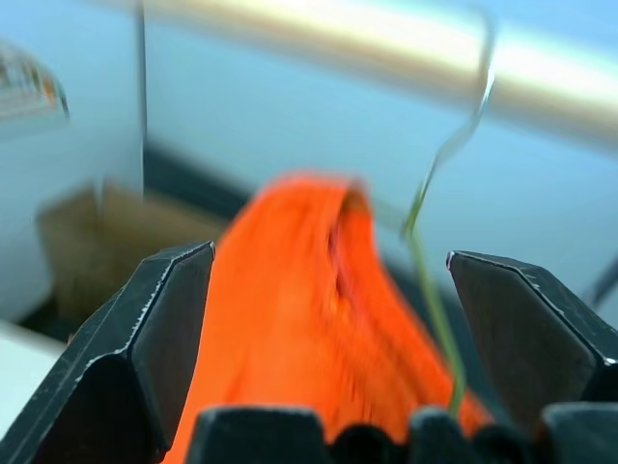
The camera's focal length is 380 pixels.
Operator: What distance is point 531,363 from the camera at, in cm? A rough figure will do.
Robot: approx. 7 cm
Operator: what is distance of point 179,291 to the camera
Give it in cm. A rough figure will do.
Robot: approx. 8 cm
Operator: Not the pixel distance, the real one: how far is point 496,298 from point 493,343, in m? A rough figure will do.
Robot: approx. 0.01 m
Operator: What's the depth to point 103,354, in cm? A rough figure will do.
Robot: approx. 6 cm
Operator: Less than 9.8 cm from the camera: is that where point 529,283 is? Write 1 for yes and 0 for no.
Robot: 1
